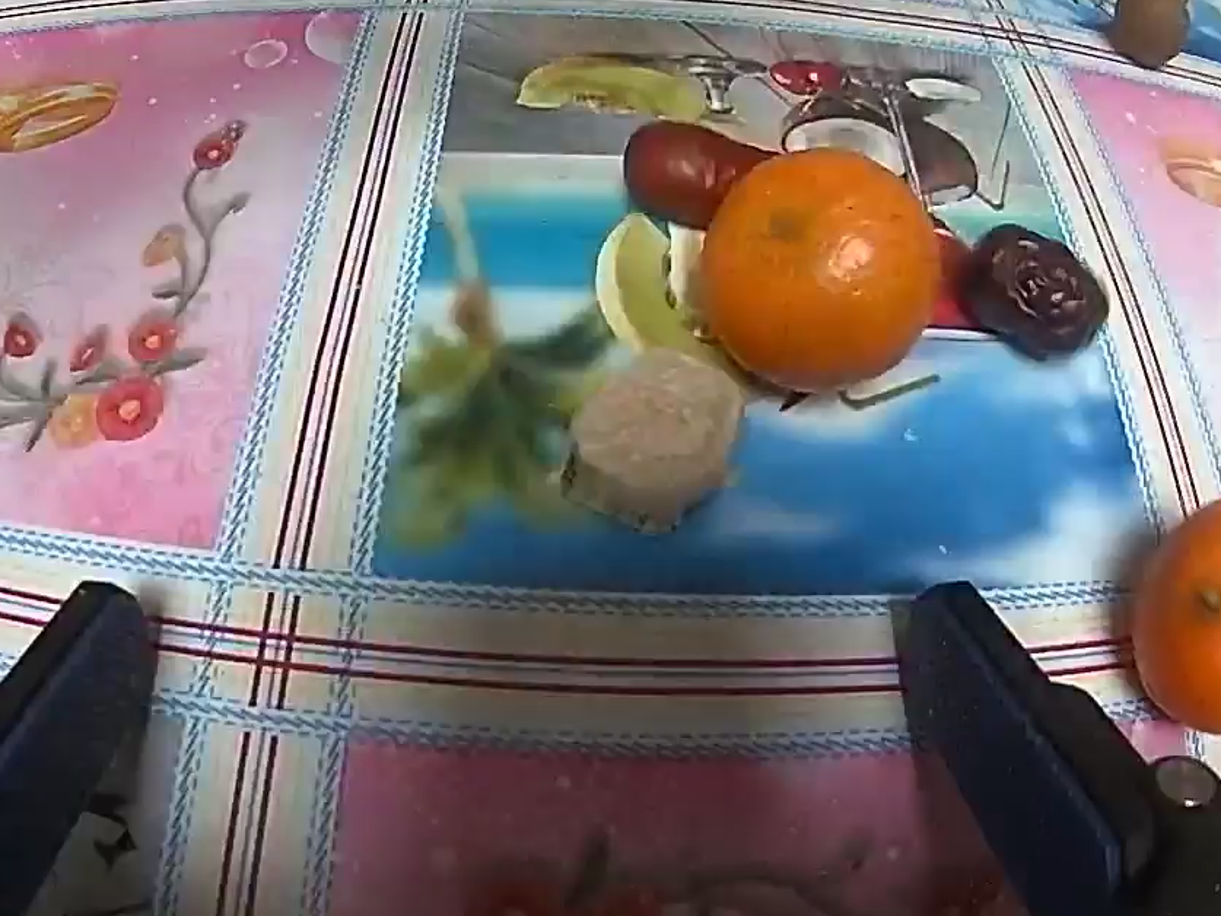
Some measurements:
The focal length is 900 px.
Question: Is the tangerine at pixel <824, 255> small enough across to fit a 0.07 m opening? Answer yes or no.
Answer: yes

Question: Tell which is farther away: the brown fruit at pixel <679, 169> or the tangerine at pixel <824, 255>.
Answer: the brown fruit

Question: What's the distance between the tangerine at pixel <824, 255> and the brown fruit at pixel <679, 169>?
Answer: ~38 mm

